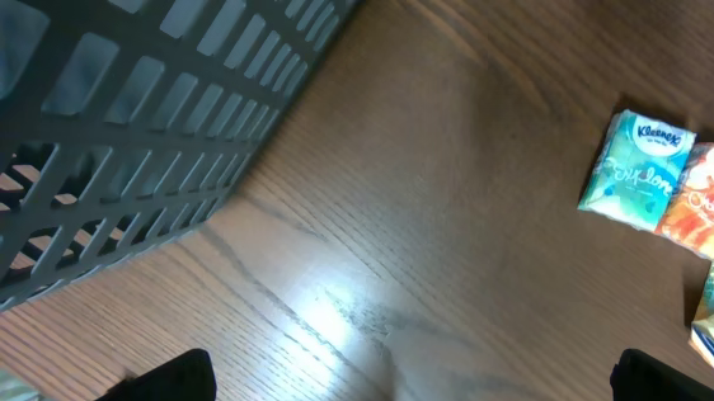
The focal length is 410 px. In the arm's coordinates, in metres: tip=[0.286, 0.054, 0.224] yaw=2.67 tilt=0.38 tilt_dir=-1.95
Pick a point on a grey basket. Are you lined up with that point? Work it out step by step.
Grey basket: at (150, 84)
Where the gripper would land: (418, 249)
Error right in the image: about -0.098 m
Error up in the image: about 0.082 m
Image right, in the arm's axes = (cos(yaw), sin(yaw)) = (cos(2.67), sin(2.67)) = (-0.891, 0.454)
Image up, in the arm's axes = (-sin(yaw), cos(yaw)) = (-0.454, -0.891)
Move = error right * image right + error up * image up = -0.098 * (-0.891, 0.454) + 0.082 * (-0.454, -0.891) = (0.050, -0.118) m
Goal = tip + move = (0.286, 0.054) + (0.050, -0.118) = (0.336, -0.064) m
Distance to move = sqrt(0.050^2 + (-0.118)^2) = 0.128 m
Lined up (within 0.02 m)? 0.128 >= 0.02, so no
